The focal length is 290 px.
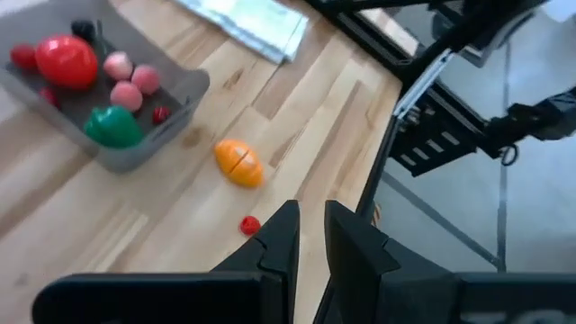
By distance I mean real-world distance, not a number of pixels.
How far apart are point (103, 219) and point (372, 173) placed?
1.271 feet

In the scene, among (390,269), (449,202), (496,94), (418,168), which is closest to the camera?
(390,269)

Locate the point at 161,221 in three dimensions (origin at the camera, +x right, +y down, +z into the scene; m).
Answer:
(-0.143, 0.064, 0.323)

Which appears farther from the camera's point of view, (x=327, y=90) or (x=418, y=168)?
(x=418, y=168)

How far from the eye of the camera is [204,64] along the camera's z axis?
16.93 inches

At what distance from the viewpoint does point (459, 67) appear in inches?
117.90

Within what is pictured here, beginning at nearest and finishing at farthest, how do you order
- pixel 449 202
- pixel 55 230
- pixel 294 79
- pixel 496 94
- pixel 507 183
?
pixel 55 230 < pixel 294 79 < pixel 449 202 < pixel 507 183 < pixel 496 94

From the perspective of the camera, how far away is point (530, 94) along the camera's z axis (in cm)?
336.1

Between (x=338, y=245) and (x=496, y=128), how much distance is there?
0.73 m

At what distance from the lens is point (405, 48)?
27.48 inches

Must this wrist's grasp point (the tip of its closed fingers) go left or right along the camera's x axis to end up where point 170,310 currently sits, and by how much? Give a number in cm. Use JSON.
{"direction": "left", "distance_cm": 2.5}

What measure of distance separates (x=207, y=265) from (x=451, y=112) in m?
0.61

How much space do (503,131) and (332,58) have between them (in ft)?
1.37

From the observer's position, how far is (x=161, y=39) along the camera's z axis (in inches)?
16.27

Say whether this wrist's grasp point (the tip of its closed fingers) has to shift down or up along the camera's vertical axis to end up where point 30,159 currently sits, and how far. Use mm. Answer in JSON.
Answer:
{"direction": "up", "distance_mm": 24}

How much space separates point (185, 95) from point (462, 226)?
2063 mm

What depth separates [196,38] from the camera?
0.44 metres

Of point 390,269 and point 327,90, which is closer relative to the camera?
point 390,269

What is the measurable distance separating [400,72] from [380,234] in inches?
24.77

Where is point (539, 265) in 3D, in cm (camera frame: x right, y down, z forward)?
(185.8, 75.4, 214.8)

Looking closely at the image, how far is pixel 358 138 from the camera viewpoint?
51.2 centimetres

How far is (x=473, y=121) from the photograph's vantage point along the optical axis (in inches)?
26.70

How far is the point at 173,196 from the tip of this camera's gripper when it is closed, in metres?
0.27

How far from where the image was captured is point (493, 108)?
2953 mm

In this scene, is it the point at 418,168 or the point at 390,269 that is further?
the point at 418,168

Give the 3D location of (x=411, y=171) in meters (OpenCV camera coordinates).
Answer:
(0.338, 0.019, 0.809)

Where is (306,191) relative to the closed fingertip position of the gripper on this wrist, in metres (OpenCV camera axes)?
(0.014, 0.019, 0.313)
